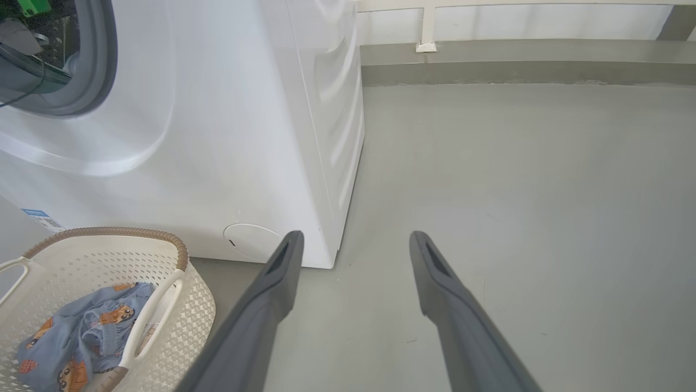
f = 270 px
Question: Does the gap between the lens and point column 235, row 48 exceed 11 inches?
Options: No | Yes
Answer: No

Question: What's the distance to the washing machine at column 217, row 136 from the camera position?
Options: 15.8 inches | 41.9 inches | 25.8 inches | 9.7 inches
Answer: 9.7 inches

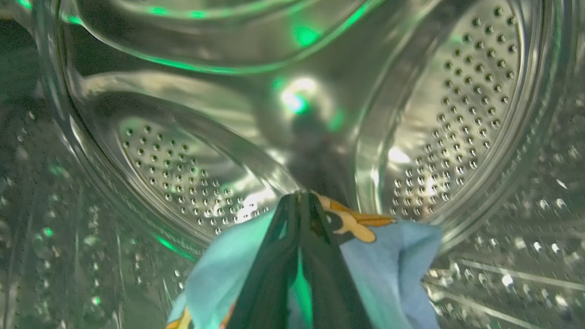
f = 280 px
Question: Does the gap between the lens and point column 69, row 185 exceed 20 inches?
Options: No | Yes
Answer: No

Question: What's the distance to point column 494, row 302 from the camera position?
Options: 19.5 inches | 4.9 inches | 9.8 inches
Answer: 9.8 inches

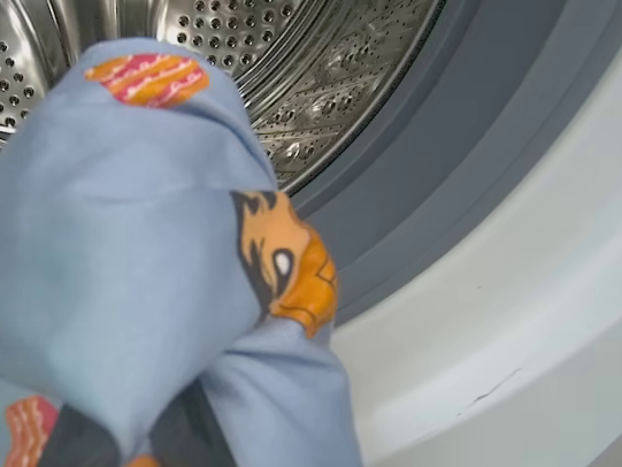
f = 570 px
Question: Does the gap between the lens and point column 235, row 180 exceed 2.8 inches?
Options: No | Yes
Answer: Yes

Question: What's the distance to point column 117, row 144 from the camera position?
Options: 3.4 inches | 2.2 inches | 1.4 inches
Answer: 3.4 inches

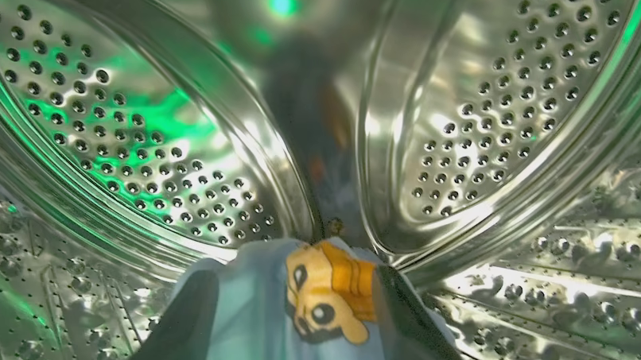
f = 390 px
Question: Does the gap between the lens and point column 0, row 168 exceed 18 inches?
Options: Yes | No
Answer: No

Question: What's the distance to point column 542, row 338 from the camera position?
Options: 5.4 inches | 9.4 inches | 16.4 inches | 28.6 inches
Answer: 9.4 inches

